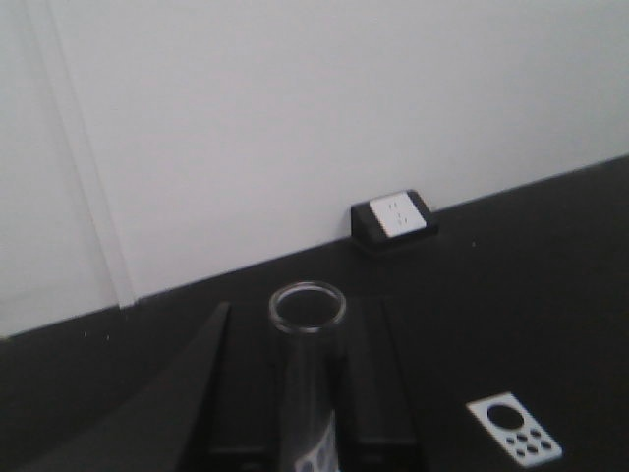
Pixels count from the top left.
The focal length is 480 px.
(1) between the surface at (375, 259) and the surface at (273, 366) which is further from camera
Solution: the surface at (375, 259)
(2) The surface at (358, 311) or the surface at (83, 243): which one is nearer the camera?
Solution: the surface at (358, 311)
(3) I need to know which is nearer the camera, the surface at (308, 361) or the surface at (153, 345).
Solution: the surface at (308, 361)
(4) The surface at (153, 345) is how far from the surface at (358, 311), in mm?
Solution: around 663 millimetres
